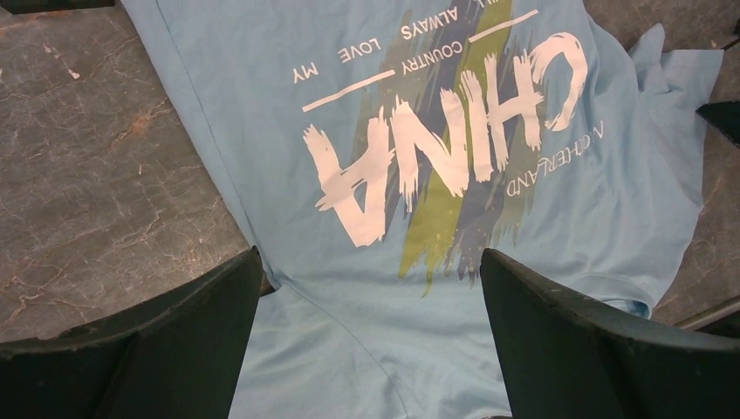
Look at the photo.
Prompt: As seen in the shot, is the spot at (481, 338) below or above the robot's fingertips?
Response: In the shot, the spot at (481, 338) is below the robot's fingertips.

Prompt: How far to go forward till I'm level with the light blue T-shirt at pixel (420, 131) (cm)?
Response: About 20.9 centimeters along the axis.

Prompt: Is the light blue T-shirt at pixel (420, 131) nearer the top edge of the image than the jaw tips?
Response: Yes.

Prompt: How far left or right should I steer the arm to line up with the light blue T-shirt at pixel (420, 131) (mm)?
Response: Best guess: 46 millimeters to the right.

